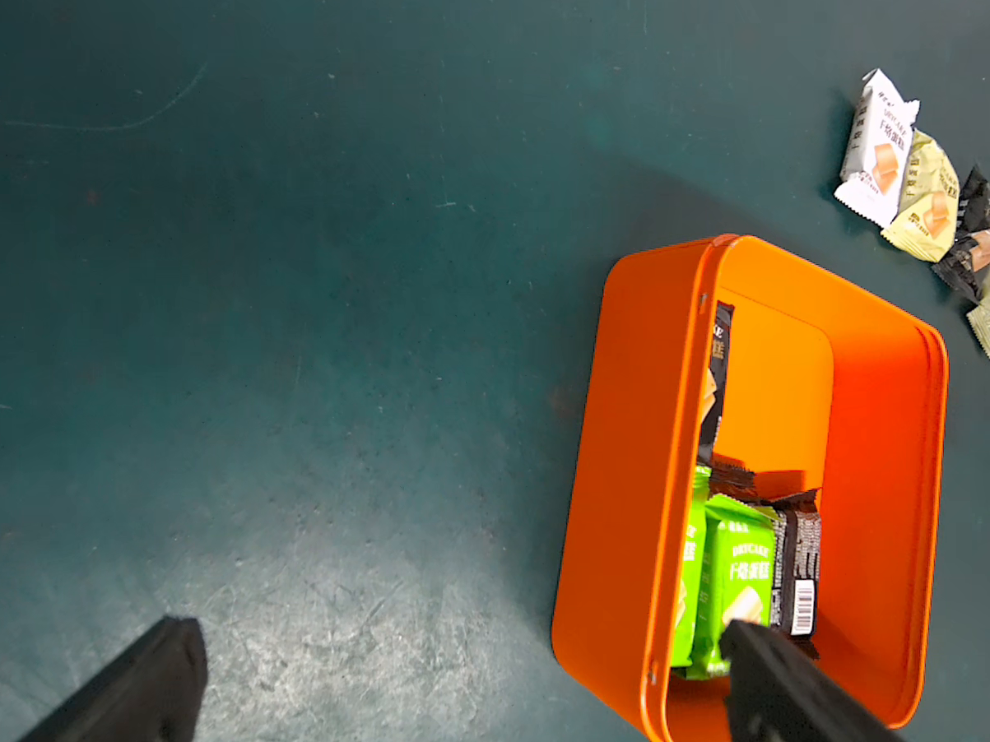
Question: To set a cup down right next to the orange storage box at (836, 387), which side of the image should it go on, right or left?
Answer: Right.

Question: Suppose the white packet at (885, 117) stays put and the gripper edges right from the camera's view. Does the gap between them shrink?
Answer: Yes.

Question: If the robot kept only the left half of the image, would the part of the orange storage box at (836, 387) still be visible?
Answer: No.

